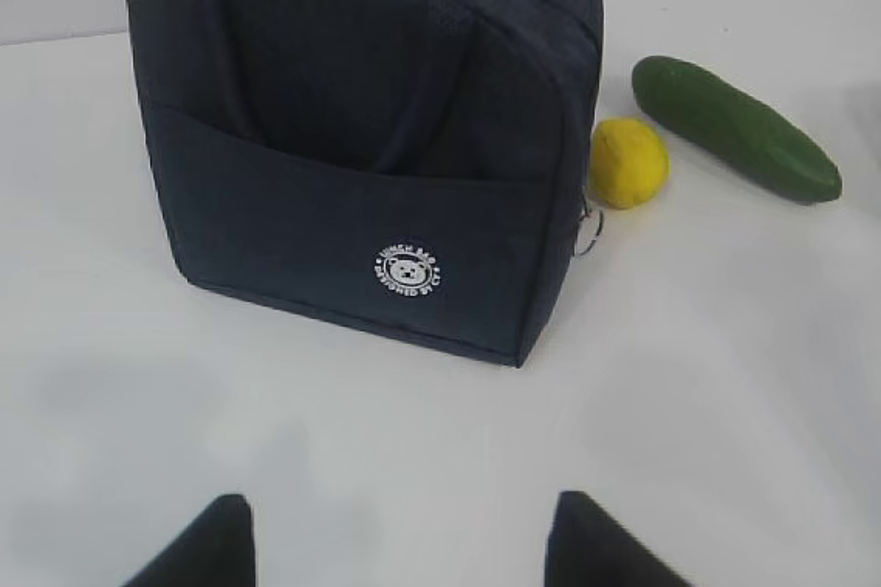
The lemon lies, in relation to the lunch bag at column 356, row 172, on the right side of it in the image.
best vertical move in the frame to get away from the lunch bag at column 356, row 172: down
